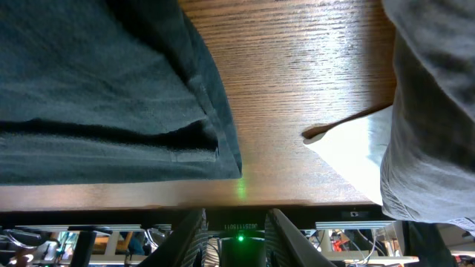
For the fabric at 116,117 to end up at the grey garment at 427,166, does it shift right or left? Right.
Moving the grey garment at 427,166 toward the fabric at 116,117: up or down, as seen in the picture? Up.
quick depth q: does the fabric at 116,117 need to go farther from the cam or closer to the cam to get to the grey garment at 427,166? Closer.
